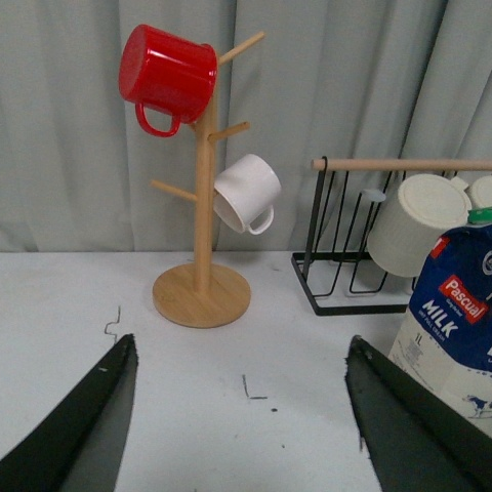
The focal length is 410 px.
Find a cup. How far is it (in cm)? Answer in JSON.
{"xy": [168, 72], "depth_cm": 33.9}
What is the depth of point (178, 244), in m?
0.61
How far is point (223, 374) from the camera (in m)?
0.42
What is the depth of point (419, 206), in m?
0.41
